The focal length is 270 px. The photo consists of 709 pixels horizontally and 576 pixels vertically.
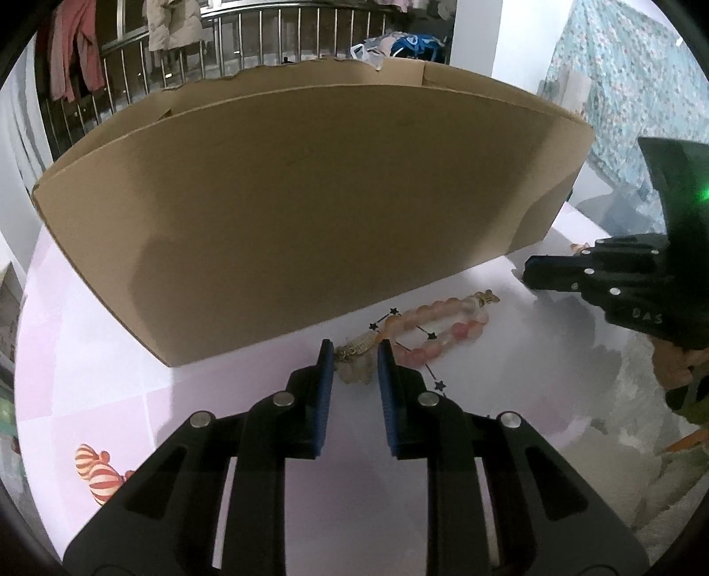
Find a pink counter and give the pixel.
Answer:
(111, 389)

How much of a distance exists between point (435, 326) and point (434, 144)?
0.093 metres

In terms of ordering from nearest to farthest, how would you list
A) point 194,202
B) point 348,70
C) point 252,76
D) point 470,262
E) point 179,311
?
point 194,202
point 179,311
point 470,262
point 252,76
point 348,70

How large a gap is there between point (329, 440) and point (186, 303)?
0.081 meters

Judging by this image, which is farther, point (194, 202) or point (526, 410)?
point (526, 410)

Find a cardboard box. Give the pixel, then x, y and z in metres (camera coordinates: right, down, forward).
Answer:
(310,212), at (-0.015, -0.023, 0.085)

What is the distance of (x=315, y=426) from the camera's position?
70 mm

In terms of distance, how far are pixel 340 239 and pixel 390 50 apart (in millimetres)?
1715

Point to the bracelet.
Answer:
(443, 328)

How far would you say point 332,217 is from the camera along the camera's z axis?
9.0 cm

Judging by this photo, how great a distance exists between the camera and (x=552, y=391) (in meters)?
0.114

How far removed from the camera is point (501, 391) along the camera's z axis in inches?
4.57

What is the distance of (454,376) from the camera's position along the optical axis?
4.80 inches

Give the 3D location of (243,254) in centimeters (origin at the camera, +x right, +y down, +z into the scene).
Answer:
(-3.8, -0.9, 8.6)

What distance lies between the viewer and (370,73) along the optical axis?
0.756 ft

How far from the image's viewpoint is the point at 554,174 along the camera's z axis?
0.418ft

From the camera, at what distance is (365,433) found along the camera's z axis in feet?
0.341

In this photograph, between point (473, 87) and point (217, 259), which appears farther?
point (473, 87)

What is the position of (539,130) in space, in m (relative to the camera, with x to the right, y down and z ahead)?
(0.087, -0.072, 0.092)

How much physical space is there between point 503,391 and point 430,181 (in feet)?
0.349
